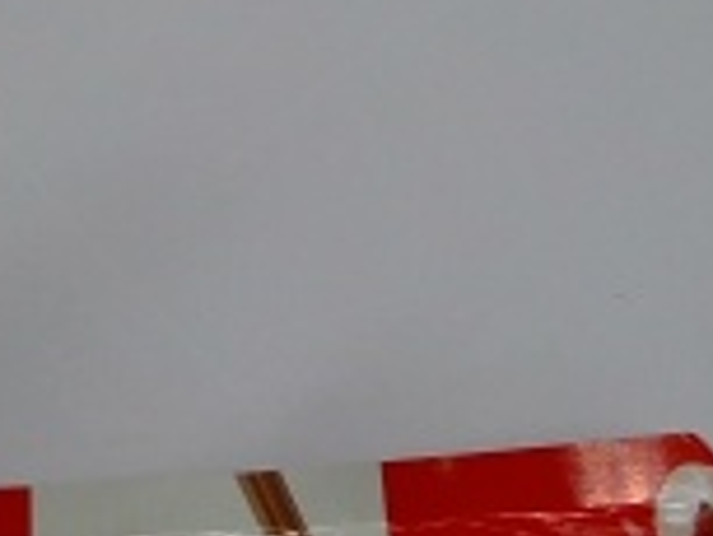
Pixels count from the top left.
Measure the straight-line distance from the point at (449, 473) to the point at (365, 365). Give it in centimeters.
4 cm
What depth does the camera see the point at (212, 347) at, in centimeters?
20 cm
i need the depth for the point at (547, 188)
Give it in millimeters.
231 mm
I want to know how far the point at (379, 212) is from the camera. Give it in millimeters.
223 mm
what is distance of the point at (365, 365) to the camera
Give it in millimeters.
197 mm
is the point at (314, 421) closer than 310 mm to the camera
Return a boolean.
True
